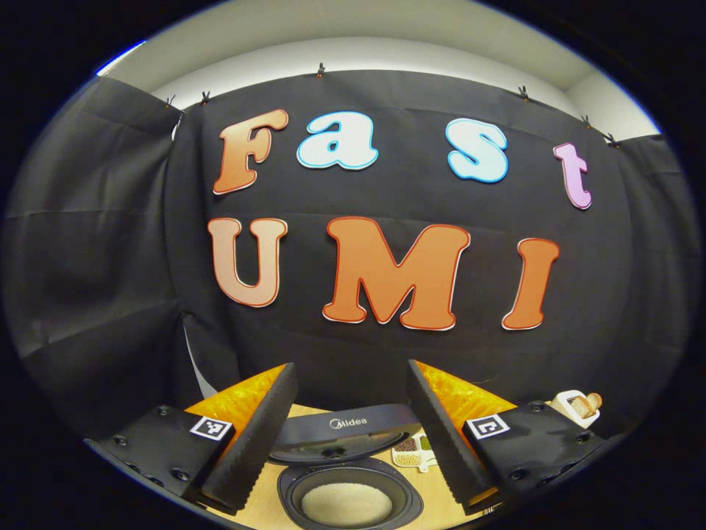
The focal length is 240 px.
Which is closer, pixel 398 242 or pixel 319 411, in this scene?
pixel 398 242

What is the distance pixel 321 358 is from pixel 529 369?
725mm

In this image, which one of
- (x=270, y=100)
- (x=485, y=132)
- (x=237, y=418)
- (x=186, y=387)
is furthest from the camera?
(x=186, y=387)

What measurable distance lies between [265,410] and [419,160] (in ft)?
2.176

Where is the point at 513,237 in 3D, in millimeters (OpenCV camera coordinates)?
(450, -90, 545)

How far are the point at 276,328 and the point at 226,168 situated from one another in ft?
2.175

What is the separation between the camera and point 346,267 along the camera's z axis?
0.626 m

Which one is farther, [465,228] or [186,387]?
[186,387]

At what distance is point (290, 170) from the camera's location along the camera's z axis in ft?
2.093

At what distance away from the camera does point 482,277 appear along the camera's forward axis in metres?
0.571

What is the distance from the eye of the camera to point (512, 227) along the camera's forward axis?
21.36 inches

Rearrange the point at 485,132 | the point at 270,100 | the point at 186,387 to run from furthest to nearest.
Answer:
the point at 186,387
the point at 270,100
the point at 485,132

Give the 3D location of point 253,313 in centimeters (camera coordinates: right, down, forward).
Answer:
(-33.7, 18.8, 73.1)

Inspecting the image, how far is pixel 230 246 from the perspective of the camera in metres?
0.715

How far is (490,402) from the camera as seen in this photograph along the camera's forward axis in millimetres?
82

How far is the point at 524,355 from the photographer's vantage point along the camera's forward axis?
56.5 centimetres

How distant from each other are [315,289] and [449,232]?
410 millimetres

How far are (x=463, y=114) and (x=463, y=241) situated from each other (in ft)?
1.508

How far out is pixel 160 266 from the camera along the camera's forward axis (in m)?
0.704

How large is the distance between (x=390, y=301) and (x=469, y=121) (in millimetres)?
663

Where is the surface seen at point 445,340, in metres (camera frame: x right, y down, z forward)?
(0.264, 0.242, 0.603)

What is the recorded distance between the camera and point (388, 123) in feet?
1.869
